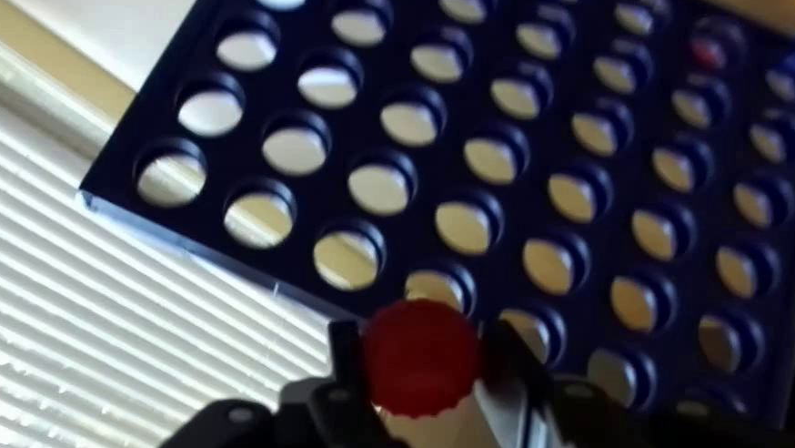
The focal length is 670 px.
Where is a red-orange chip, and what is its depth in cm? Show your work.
Position in the image: (422, 346)
Edges: (417, 300), (426, 414)
Size in pixels = sqrt((426 - 417)**2 + (414 - 300)**2) = 114 px
True size ~ 2.6 cm
Distance from the camera = focal length * true size / size in pixels = 670 * 2.6 / 114 = 15.3 cm
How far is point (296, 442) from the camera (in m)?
0.120
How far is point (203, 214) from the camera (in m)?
0.226
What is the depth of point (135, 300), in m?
0.712
